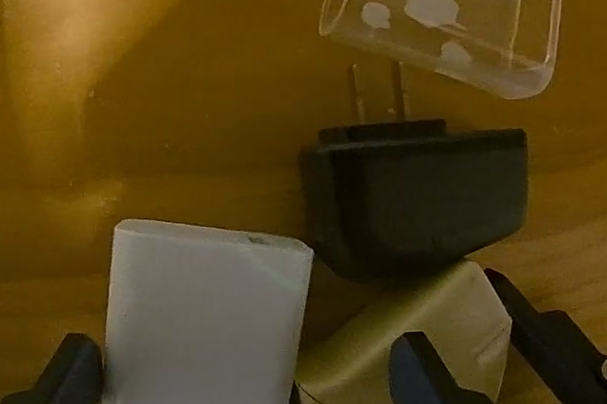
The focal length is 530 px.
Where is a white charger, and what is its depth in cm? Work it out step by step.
Position in the image: (203, 307)
Endpoints: (106, 333), (296, 356)
Size in the image = √((296 - 106)² + (356 - 333)²) = 191 px
Actual size ≈ 4.4 cm
Distance from the camera = focal length × actual size / size in the image = 530 × 4.4 / 191 = 12.2 cm
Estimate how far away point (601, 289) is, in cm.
15.2
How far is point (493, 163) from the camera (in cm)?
12.1
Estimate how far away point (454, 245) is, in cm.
12.2
